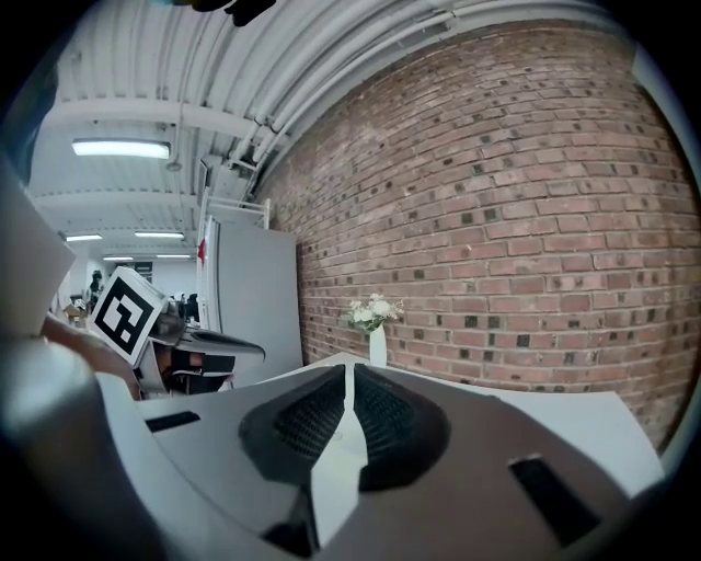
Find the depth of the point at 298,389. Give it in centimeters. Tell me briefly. 7.4 centimetres, roughly.
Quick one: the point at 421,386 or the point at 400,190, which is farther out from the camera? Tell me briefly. The point at 400,190, by depth.
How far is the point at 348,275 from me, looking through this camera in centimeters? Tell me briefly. It's roughly 85.0 centimetres from the lens.
